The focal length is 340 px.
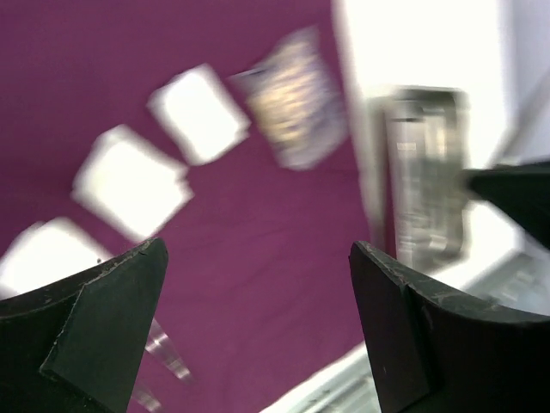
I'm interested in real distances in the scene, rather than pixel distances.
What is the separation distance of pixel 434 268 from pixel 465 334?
0.466 m

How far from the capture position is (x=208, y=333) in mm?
314

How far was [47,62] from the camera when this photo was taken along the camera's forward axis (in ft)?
0.776

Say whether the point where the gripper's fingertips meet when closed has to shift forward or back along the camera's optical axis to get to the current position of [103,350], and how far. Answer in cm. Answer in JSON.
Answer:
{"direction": "back", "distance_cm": 5.4}

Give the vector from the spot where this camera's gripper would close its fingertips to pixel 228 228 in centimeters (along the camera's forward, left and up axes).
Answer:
(17.1, 3.3, -0.1)

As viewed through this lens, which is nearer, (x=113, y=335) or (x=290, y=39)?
(x=113, y=335)

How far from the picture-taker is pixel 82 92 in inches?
9.81

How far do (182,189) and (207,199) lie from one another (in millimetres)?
27

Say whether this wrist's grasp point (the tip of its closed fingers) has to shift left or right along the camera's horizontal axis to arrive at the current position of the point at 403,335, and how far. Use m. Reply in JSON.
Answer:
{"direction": "right", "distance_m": 0.042}

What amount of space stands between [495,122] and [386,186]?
32.9cm

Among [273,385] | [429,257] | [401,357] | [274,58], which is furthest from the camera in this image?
[429,257]

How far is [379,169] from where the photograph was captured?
1.422 ft

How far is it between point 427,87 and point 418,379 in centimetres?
49.7

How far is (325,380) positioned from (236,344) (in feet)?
0.468

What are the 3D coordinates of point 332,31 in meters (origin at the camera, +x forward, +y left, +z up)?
(0.379, -0.072, 0.202)

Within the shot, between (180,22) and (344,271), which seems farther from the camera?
(344,271)

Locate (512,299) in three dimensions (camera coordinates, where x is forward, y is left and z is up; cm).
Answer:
(66.8, -48.9, -18.0)

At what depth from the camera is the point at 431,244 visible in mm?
503

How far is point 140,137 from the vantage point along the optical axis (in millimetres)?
273

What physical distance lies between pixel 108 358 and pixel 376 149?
1.301 ft

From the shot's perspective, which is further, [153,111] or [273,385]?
[273,385]

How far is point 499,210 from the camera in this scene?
262mm

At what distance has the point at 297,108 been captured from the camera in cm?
32.7

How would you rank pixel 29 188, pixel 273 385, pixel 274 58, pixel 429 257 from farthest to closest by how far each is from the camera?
pixel 429 257 → pixel 273 385 → pixel 274 58 → pixel 29 188

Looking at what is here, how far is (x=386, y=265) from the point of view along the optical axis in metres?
0.109

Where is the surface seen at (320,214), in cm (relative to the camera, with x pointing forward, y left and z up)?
(38.1, -5.8, -0.6)

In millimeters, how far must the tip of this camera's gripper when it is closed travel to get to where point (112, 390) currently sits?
74
